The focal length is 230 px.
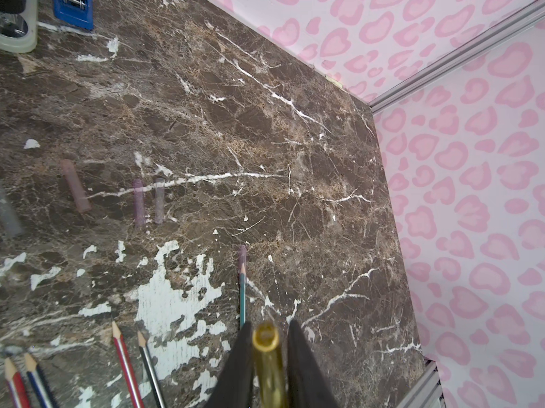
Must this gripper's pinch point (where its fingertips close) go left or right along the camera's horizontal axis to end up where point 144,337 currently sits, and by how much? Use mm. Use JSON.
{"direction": "left", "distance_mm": 125}

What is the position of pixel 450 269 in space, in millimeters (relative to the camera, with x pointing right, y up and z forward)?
(476, -164, 617)

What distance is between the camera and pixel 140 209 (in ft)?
0.807

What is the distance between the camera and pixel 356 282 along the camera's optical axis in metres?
0.474

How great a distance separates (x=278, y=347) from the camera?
0.245ft

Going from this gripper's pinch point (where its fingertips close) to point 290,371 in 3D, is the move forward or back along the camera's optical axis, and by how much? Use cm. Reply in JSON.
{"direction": "back", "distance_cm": 2.1}

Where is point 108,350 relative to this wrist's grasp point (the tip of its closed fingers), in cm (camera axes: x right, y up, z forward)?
(-14.7, -7.4, 10.9)

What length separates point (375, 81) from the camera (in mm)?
674

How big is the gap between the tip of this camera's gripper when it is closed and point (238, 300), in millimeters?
216

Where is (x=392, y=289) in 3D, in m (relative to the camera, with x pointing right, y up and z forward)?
(0.296, -0.197, 0.567)

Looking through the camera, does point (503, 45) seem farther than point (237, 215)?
Yes

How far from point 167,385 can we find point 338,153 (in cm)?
49.6

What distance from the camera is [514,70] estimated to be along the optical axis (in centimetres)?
54.1

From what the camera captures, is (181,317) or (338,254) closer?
(181,317)

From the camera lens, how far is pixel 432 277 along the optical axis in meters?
0.646

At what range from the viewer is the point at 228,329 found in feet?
0.917

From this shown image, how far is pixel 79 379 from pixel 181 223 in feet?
0.499

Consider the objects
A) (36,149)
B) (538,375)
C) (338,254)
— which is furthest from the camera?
(538,375)

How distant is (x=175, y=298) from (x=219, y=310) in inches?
2.17

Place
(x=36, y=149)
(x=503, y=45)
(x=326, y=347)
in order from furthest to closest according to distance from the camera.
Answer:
(x=503, y=45)
(x=326, y=347)
(x=36, y=149)

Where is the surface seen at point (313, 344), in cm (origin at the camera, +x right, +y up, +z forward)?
(6.5, -20.8, 36.2)

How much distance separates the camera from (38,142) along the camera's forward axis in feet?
0.674

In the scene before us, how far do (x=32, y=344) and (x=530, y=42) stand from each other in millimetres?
959

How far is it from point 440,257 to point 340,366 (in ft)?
1.446

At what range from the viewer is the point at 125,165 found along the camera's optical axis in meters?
0.247

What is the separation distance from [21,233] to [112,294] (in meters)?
0.085

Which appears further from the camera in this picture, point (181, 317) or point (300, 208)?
point (300, 208)
